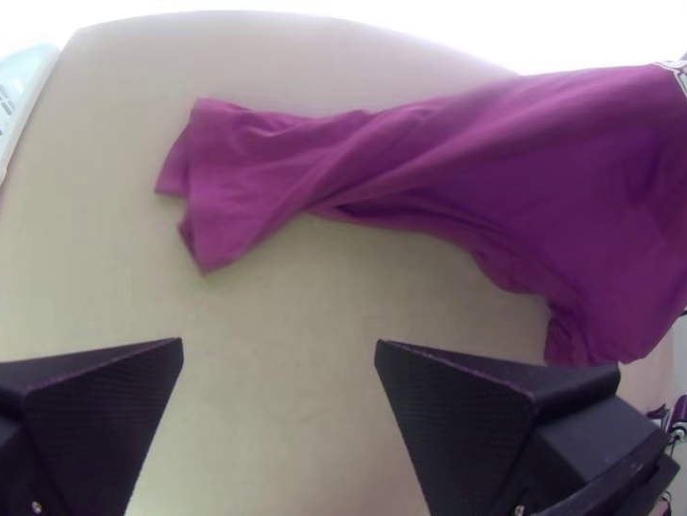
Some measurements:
Prompt: Quick one: depth of the point at x=30, y=247? Give it in cm.
Response: 18.6 cm

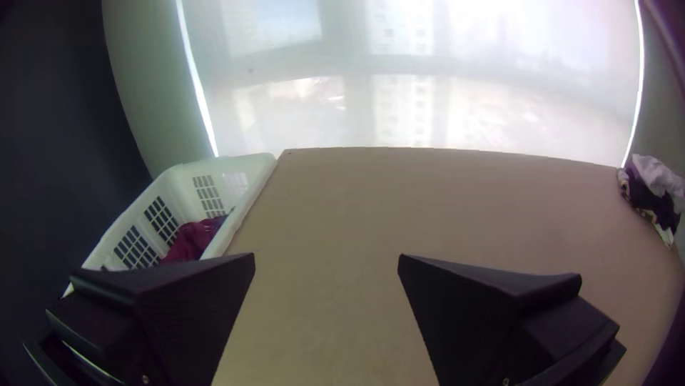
Prompt: Quick one: depth of the point at x=307, y=36? Give it in cm.
Response: 60.2 cm

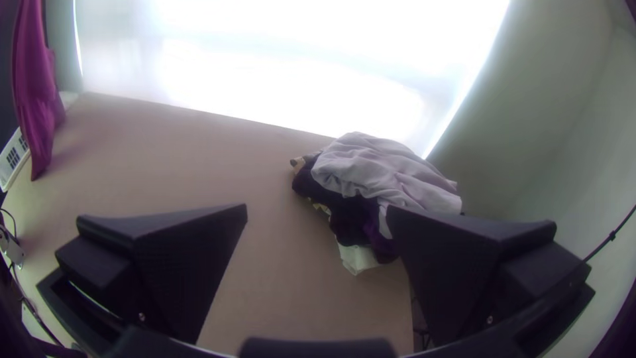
Prompt: Quick one: depth of the point at x=337, y=28? Give it in cm.
Response: 64.1 cm

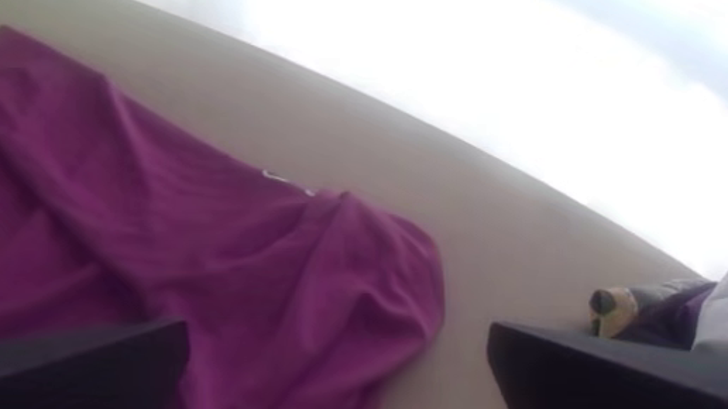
Prompt: Quick one: depth of the point at x=707, y=116? Give it in cm.
Response: 51.0 cm

